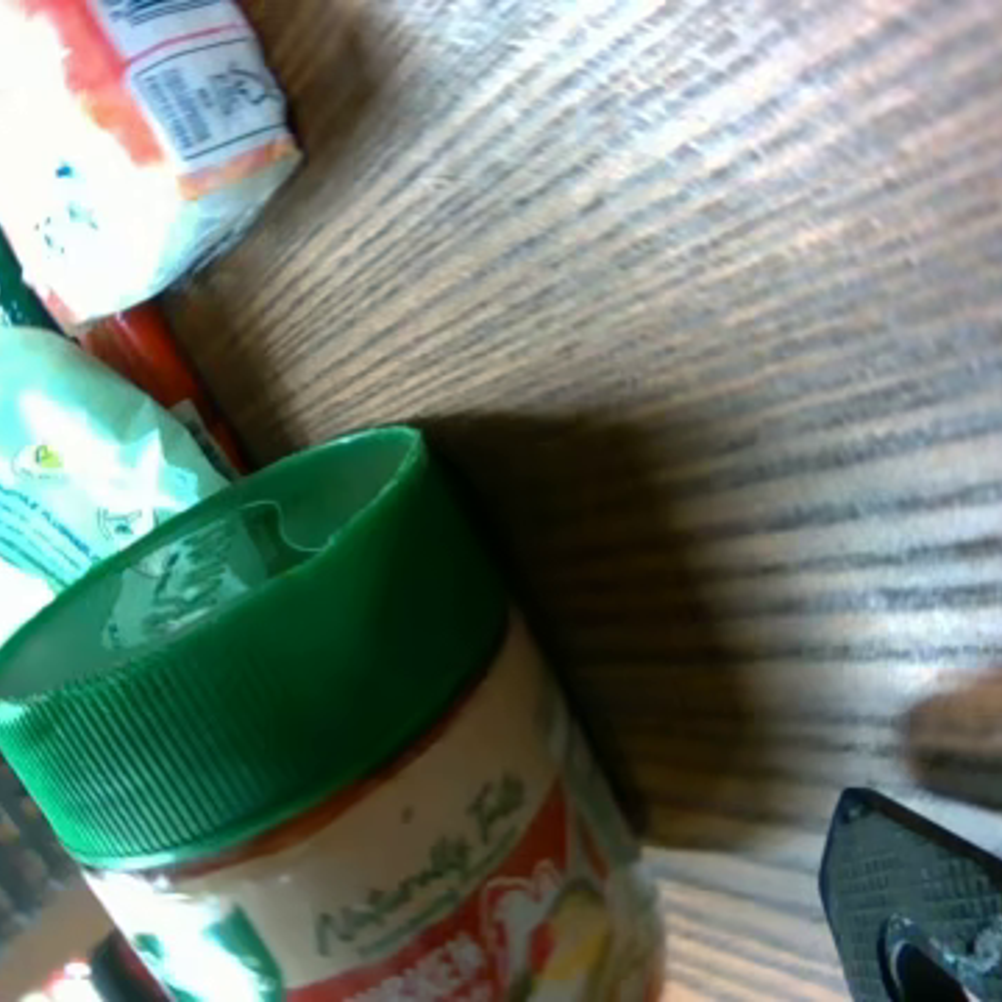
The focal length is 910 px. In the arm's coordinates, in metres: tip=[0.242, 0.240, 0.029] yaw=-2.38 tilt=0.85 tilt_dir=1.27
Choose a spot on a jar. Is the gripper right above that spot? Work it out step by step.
Jar: at (276, 719)
Going straight down, the gripper lands at: (387, 829)
Error right in the image ≈ -0.012 m
Error up in the image ≈ 0.012 m
Image right, in the arm's axes = (cos(yaw), sin(yaw)) = (cos(-2.38), sin(-2.38)) = (-0.724, -0.690)
Image up, in the arm's axes = (-sin(yaw), cos(yaw)) = (0.690, -0.724)
Move = error right · image right + error up · image up = -0.012 · (-0.724, -0.690) + 0.012 · (0.690, -0.724) = (0.017, 0.000) m
New position = tip + move = (0.242, 0.240) + (0.017, 0.000) = (0.259, 0.240) m
Length of the move = √(0.017² + 0.000²) = 0.017 m
Lined up (within 0.02 m)? 0.017 < 0.02, so yes
